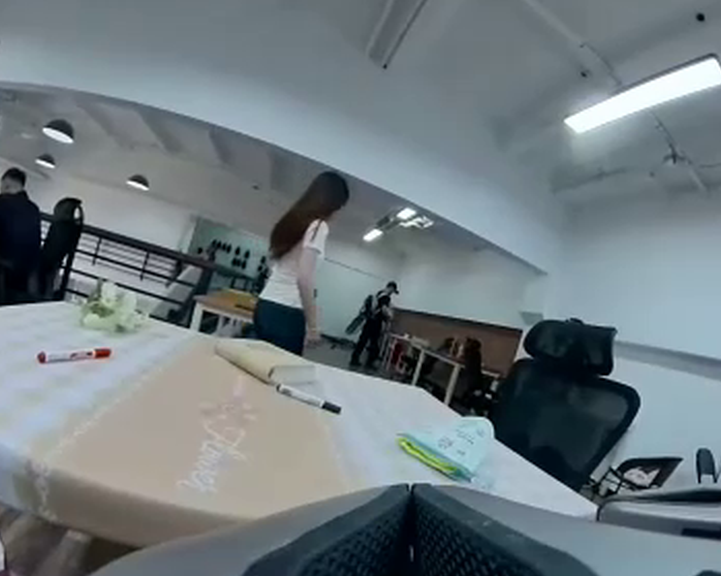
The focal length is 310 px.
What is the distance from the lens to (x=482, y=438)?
526 millimetres

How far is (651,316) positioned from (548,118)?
98.98 inches

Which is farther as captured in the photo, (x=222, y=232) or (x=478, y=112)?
(x=222, y=232)

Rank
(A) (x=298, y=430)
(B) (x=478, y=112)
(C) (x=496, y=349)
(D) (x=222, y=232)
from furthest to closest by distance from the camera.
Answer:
(D) (x=222, y=232) → (C) (x=496, y=349) → (B) (x=478, y=112) → (A) (x=298, y=430)

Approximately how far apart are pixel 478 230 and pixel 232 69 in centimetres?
326.9

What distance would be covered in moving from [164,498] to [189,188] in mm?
5827

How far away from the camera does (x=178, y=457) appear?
11.87 inches

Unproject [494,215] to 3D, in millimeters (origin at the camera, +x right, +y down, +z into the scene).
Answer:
(1682, -965, 3754)

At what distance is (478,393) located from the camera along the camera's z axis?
387.1cm

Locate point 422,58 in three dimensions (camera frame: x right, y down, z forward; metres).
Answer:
(0.605, -2.591, 3.129)

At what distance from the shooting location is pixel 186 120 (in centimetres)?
293.2

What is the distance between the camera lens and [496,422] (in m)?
1.11

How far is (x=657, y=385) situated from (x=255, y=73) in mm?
5153

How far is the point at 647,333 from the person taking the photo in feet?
7.98

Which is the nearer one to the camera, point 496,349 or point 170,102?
point 170,102

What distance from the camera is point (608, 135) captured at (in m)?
2.67

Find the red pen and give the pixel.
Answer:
[73,356]

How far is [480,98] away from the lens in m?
3.37
